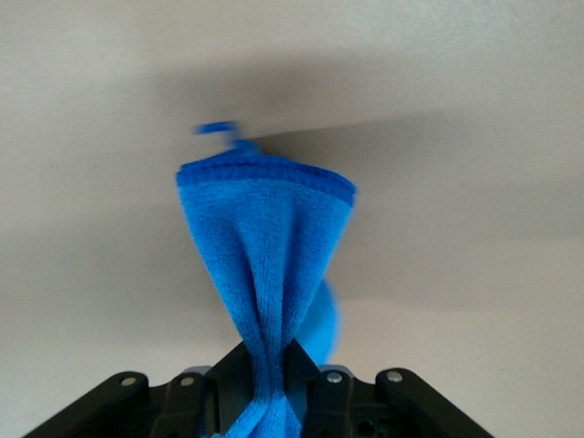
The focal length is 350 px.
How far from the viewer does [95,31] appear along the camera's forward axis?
229mm

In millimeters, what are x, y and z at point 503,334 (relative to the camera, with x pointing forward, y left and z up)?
(287, -171, -93)

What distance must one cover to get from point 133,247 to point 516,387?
35.6 cm

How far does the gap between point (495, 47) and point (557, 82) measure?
4.3cm

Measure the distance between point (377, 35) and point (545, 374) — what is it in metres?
0.306

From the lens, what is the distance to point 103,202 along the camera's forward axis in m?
0.281

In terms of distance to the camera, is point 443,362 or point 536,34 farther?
point 443,362

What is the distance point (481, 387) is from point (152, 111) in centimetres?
35.8

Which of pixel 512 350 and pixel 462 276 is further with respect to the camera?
pixel 512 350

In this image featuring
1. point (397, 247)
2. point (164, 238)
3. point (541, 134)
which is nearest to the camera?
point (541, 134)

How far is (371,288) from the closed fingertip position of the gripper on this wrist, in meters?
0.141

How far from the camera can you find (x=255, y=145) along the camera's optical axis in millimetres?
247

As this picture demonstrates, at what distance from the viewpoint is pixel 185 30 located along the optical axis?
0.729 feet

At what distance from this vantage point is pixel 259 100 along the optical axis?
23.5 centimetres

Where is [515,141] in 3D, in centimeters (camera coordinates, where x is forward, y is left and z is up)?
(22.4, -14.1, 5.0)

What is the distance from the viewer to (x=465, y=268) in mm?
265

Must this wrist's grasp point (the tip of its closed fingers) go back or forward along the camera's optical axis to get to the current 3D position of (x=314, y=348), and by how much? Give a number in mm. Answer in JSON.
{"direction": "forward", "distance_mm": 69}

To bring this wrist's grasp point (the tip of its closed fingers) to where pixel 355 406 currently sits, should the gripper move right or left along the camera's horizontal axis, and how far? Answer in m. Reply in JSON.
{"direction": "right", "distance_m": 0.028}

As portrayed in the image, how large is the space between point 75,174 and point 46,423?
0.228m

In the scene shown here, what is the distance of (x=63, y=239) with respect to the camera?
302mm

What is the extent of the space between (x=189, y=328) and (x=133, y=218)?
0.384 feet

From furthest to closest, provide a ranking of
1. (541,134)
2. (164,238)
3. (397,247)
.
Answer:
(164,238), (397,247), (541,134)

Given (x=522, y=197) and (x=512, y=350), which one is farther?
(x=512, y=350)

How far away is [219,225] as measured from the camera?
0.145 metres

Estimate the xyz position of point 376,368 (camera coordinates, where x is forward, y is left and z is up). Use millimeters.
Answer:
(321, -75, -135)

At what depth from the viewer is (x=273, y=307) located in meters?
0.139

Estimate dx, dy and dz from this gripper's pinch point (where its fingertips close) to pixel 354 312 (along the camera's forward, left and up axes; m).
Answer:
(0.133, -0.061, -0.018)
